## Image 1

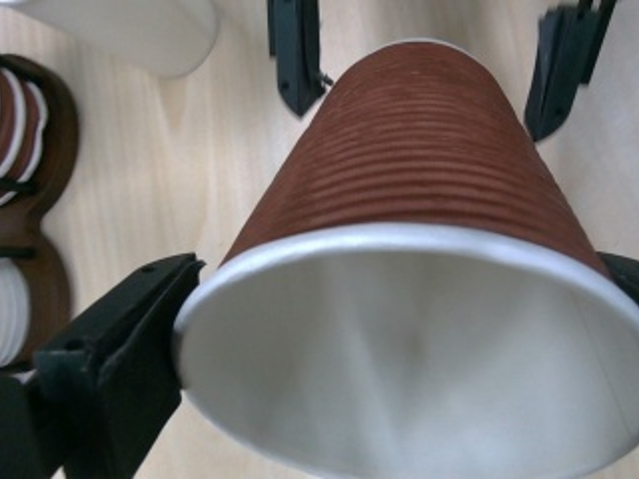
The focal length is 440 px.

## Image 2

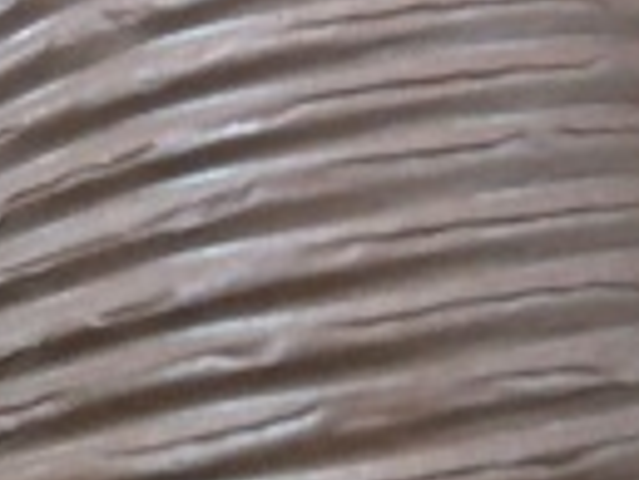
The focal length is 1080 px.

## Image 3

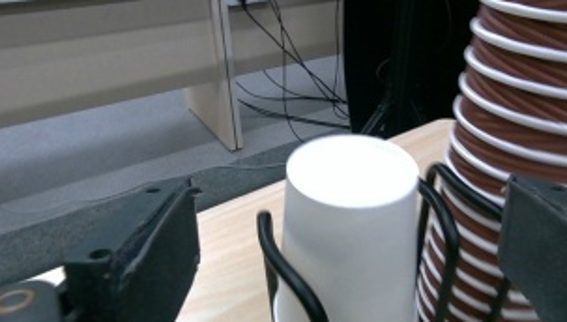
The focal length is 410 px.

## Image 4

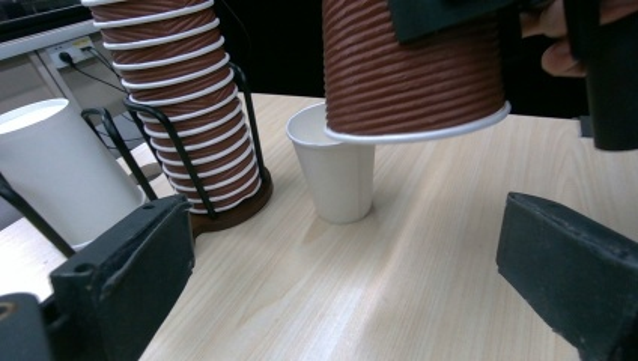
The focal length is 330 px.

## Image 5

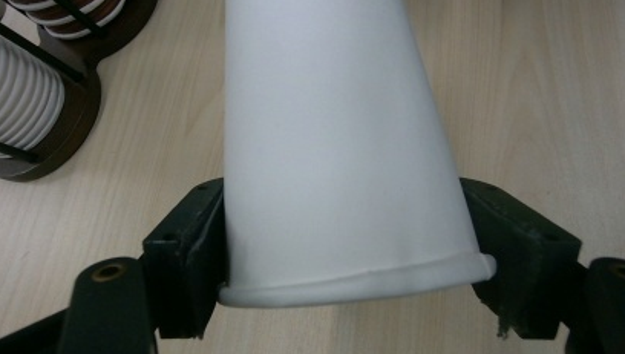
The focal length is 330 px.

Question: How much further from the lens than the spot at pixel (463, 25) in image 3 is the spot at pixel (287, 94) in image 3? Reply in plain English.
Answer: Around 89 centimetres deeper.

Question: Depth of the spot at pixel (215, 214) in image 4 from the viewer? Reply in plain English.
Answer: Close to 31 centimetres.

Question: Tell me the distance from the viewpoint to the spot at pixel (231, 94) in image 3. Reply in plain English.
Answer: It's about 163 centimetres away.

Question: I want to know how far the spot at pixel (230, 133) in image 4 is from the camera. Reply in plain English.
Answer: I'd estimate 28 centimetres.

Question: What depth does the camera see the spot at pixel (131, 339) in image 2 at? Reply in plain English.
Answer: It's roughly 6 centimetres from the lens.

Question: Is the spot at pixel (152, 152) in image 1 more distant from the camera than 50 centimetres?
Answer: Nope

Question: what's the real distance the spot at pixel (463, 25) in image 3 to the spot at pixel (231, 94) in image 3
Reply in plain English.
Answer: About 88 centimetres apart.

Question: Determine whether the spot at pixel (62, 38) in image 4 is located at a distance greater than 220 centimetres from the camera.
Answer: Nope

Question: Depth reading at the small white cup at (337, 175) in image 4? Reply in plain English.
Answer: Maybe 25 centimetres.

